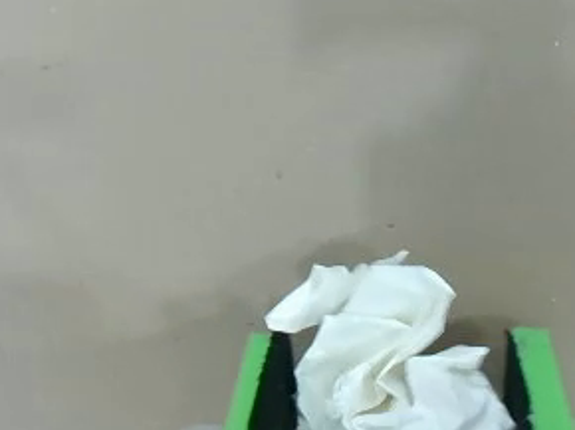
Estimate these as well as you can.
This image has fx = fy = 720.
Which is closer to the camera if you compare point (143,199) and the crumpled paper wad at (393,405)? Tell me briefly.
The crumpled paper wad at (393,405) is nearer the lens.
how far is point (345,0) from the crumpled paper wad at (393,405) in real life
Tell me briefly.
Approximately 7.8 cm.
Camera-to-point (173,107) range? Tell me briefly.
The camera is 15.4 cm from point (173,107).
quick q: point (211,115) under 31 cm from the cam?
Yes.
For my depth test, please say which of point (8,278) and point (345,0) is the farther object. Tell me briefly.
It's point (8,278).
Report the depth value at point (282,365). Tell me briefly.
Its depth is about 13.4 cm.
